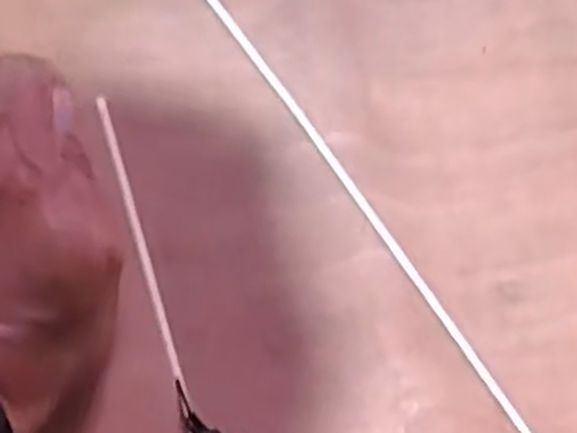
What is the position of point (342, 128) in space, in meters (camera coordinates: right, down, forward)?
(0.023, -0.038, 0.391)

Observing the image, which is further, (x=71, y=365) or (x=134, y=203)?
(x=134, y=203)

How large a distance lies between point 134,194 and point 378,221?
0.332 ft

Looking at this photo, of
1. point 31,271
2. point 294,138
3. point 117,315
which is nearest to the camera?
point 31,271

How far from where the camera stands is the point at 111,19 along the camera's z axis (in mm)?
385

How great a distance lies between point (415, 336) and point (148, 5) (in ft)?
0.59

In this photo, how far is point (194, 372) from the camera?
369 mm

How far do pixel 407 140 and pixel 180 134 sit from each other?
3.82 inches

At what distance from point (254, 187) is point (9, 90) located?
0.11 meters

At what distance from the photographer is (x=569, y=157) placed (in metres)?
0.40

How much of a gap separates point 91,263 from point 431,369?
0.15 meters

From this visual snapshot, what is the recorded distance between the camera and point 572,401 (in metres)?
0.38

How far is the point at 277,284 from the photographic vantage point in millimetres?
376

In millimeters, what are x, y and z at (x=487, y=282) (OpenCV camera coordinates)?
(85, 28, 386)

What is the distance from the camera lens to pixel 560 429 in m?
0.38

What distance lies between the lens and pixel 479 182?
1.288ft

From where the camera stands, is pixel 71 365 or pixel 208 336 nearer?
pixel 71 365

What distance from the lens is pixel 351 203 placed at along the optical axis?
38.1cm

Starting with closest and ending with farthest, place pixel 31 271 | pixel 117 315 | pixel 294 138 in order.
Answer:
pixel 31 271 < pixel 117 315 < pixel 294 138

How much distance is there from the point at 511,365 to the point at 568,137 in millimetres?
103

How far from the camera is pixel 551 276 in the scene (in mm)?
387

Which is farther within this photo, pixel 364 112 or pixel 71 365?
pixel 364 112

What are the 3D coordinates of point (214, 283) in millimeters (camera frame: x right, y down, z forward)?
(-30, 28, 373)
